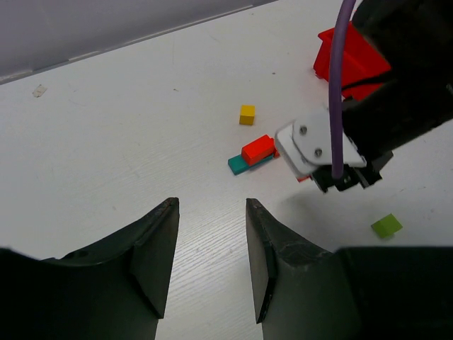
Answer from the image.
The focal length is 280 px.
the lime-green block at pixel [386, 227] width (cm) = 3.4
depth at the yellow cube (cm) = 49.9
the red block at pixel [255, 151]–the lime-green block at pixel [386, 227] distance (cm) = 22.1
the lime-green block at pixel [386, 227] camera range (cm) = 40.2
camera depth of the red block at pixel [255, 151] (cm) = 44.2
